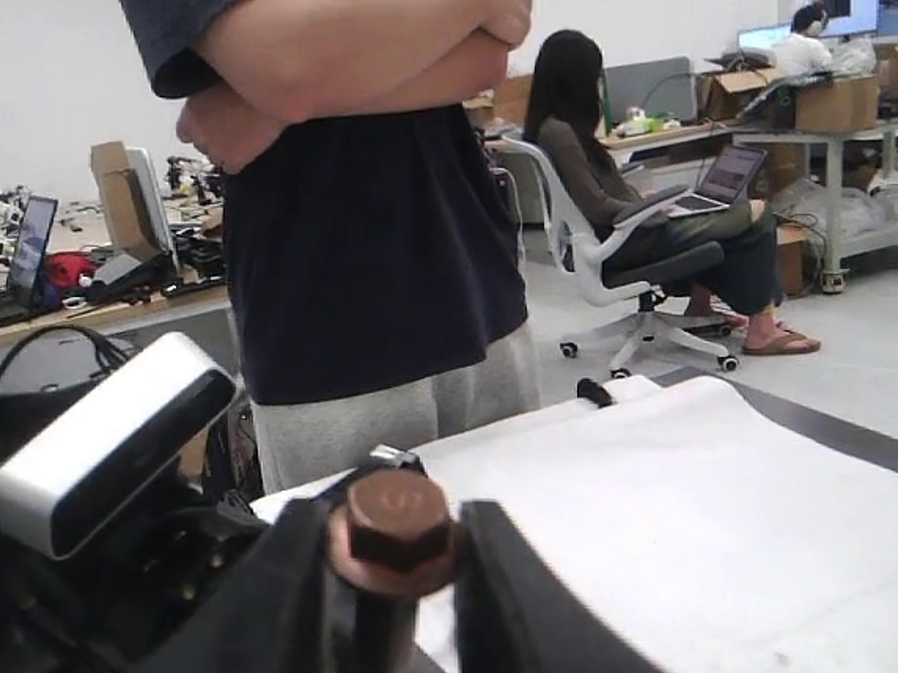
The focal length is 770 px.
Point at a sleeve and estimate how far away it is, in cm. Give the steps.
Location: (557, 137)
Edges: (542, 128), (614, 217)
Size in pixels = sqrt((614 - 542)^2 + (217 - 128)^2) = 114 px
Real size ≈ 39.6 cm
Depth = focal length * real size / size in pixels = 770 * 39.6 / 114 = 267.5 cm
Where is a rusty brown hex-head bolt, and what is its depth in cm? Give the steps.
Location: (400, 514)
Edges: (398, 470), (402, 571)
Size in pixels = sqrt((402 - 398)^2 + (571 - 470)^2) = 101 px
Real size ≈ 1.4 cm
Depth = focal length * real size / size in pixels = 770 * 1.4 / 101 = 10.7 cm
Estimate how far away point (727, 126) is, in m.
3.559
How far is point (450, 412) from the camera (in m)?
0.873
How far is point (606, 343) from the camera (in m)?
3.146
